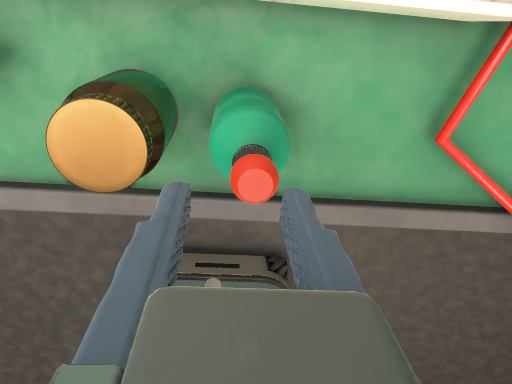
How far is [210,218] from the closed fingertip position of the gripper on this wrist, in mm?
207

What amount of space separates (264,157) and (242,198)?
1.04 inches

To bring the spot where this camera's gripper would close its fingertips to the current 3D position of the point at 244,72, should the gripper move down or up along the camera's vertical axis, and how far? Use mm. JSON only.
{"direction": "up", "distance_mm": 111}

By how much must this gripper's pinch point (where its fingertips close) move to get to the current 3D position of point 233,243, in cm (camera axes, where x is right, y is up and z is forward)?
(-6.9, -17.3, 111.3)

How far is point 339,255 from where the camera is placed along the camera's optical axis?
11.8 cm

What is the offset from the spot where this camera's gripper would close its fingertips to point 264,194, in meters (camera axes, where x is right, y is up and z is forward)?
(0.014, 0.003, 0.041)

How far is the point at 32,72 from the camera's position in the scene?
32.1 centimetres

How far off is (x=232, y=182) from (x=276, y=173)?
0.025 meters

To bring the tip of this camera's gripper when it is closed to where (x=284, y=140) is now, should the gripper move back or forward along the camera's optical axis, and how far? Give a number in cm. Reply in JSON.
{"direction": "forward", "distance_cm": 9.1}

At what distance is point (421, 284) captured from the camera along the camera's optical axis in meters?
1.408

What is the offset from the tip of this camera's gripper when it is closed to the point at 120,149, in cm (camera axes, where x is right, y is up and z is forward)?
(-7.9, 3.2, 7.3)

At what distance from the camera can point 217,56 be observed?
1.066 feet

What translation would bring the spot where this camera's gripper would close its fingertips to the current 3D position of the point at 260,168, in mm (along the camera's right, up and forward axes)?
(11, 17, 35)

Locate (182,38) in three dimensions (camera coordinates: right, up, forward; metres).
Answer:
(-0.063, 0.131, 0.317)

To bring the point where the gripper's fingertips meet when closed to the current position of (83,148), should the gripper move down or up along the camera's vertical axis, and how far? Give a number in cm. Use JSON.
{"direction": "up", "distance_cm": 3.2}

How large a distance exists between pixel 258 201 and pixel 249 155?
2.7cm

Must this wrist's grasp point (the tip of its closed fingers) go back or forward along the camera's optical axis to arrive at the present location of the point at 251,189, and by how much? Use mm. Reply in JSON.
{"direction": "forward", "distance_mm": 39}

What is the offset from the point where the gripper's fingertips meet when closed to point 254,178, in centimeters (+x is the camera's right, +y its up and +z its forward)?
(0.8, 1.2, 3.6)

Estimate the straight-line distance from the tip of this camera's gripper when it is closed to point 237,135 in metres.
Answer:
0.086

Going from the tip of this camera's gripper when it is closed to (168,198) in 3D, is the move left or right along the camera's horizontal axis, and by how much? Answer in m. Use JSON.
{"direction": "left", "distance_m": 0.025}
